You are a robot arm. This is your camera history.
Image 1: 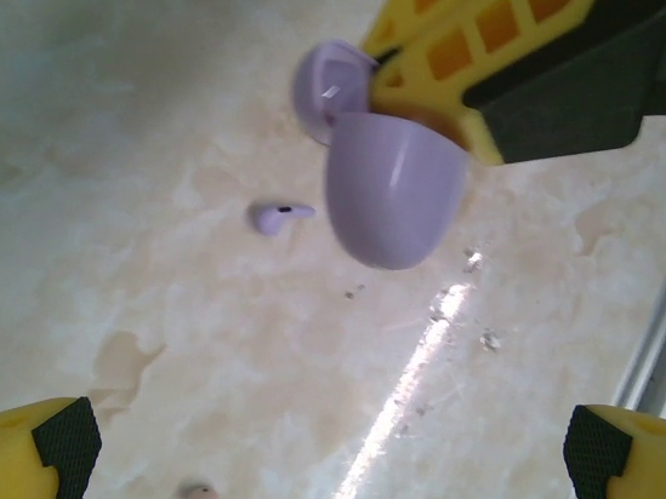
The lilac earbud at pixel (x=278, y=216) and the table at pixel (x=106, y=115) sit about 10.2 centimeters from each other.
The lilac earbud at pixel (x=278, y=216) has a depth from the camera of 25.1 centimeters.
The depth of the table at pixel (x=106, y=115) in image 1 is 24.2 centimeters.
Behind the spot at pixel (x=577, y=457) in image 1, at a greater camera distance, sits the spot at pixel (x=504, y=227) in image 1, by 21.9 centimeters.
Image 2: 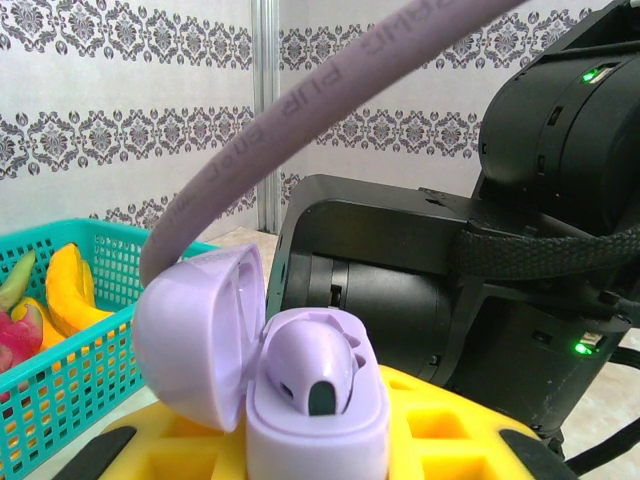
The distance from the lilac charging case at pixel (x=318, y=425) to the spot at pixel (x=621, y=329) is 11.9 centimeters.
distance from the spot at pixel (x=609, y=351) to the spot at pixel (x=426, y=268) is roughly 6.6 centimeters
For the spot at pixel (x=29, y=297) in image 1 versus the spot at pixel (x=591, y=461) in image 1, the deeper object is the spot at pixel (x=29, y=297) in image 1.
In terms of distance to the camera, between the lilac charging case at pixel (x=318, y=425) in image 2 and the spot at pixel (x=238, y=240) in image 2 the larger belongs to the spot at pixel (x=238, y=240) in image 2.
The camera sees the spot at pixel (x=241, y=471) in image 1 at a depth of 24.6 centimeters.
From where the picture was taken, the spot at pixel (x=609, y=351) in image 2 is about 12.4 centimeters away.
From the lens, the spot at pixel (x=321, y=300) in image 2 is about 11.2 centimeters away.
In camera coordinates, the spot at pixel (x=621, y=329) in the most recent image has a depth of 12.1 centimeters.
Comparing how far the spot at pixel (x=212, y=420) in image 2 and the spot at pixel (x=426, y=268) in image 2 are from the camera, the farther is the spot at pixel (x=426, y=268) in image 2.
